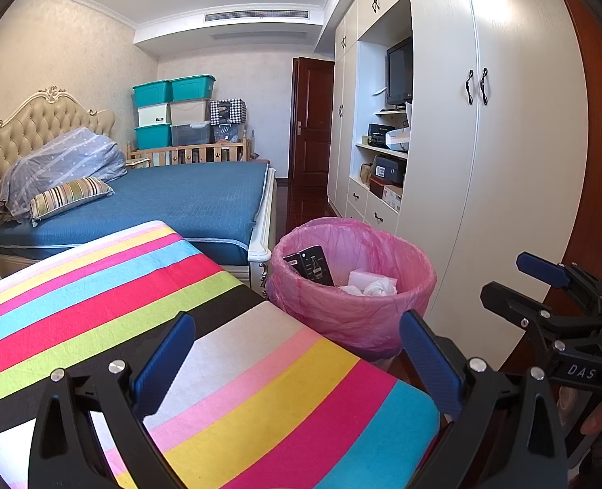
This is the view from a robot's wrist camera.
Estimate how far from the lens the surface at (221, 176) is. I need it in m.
1.53 m
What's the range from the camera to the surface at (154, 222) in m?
0.48 m
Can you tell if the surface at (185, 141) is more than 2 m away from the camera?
yes
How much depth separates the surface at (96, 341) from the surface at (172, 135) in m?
2.64 m
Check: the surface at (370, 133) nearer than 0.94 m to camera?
no
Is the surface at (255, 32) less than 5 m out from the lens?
yes
